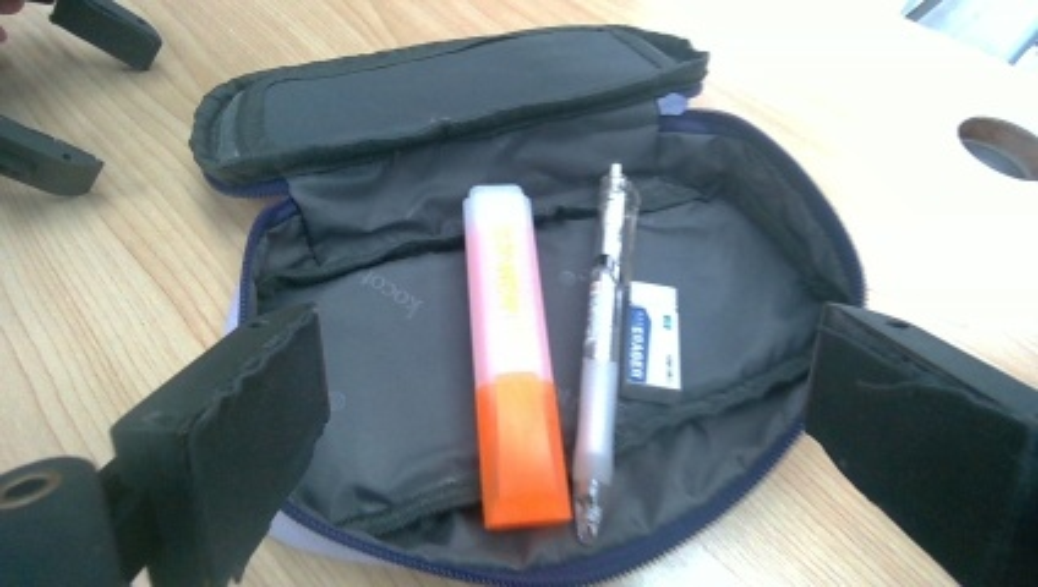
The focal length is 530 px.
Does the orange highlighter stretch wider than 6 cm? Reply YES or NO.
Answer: NO
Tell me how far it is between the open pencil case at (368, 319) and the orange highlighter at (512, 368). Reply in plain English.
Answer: About 5.9 cm apart.
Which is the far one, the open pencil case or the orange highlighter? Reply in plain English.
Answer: the open pencil case
